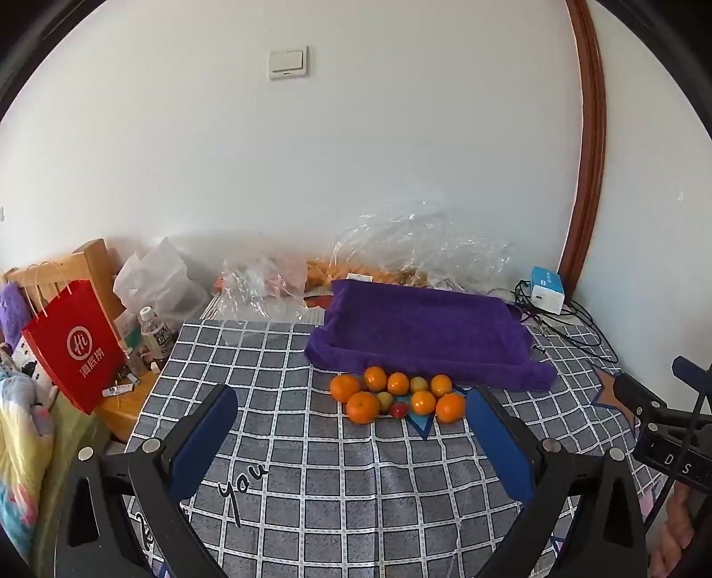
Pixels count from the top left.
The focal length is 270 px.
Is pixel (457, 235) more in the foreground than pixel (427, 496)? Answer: no
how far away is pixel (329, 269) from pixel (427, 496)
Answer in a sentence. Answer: Going straight from pixel (427, 496) to pixel (329, 269) covers 47.9cm.
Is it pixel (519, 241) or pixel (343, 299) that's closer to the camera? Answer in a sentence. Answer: Pixel (519, 241) and pixel (343, 299) differ in depth, and the closer of them is pixel (343, 299).
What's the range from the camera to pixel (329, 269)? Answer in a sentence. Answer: Pixel (329, 269) sits 59.6cm from the camera.
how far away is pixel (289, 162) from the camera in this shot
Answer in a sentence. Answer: From the viewpoint of this photo, pixel (289, 162) is 54.5cm away.
